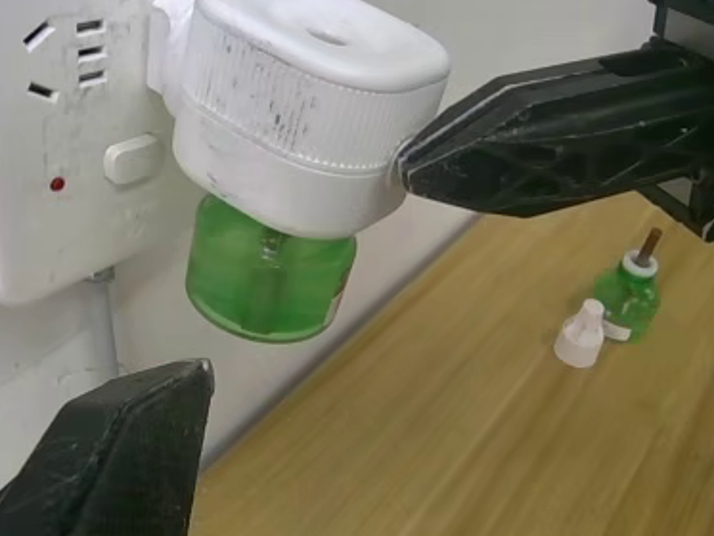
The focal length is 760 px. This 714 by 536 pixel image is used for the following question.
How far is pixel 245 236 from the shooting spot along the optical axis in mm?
177

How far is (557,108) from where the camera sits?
0.503ft

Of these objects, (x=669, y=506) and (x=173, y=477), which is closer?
(x=173, y=477)

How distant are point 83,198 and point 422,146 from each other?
3.90 inches

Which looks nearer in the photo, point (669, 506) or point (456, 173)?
point (456, 173)

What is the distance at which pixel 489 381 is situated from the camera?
1.451ft

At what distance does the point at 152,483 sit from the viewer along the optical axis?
8.0cm

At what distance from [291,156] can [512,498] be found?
28.5cm

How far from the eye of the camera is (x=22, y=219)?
0.191 metres

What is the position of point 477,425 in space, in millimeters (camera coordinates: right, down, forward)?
(68, 89, 416)

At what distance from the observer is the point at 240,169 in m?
0.161

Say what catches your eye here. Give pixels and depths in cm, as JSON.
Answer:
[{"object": "brown wick", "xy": [651, 242], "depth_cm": 43.9}, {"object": "translucent green liquid bottle", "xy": [268, 267], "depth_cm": 18.1}, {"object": "white cap", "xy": [580, 334], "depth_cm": 44.2}]

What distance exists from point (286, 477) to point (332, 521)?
3.4 cm

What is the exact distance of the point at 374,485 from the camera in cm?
38.4

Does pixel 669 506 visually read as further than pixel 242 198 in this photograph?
Yes

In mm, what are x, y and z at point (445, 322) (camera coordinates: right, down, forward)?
(57, 35, 480)

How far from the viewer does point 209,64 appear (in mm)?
155

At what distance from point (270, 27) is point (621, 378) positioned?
36.8 centimetres
